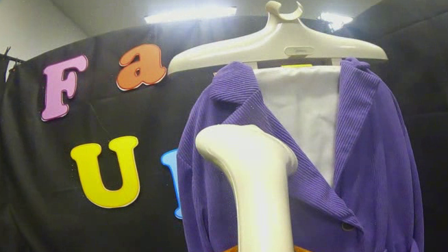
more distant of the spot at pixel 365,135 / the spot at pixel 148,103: The spot at pixel 148,103.
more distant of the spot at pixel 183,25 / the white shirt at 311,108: The spot at pixel 183,25.
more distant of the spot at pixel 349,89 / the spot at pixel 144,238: The spot at pixel 144,238.
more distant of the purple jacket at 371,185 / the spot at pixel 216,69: The spot at pixel 216,69.
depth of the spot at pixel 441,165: 455mm.
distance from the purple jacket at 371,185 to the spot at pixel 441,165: 531mm.
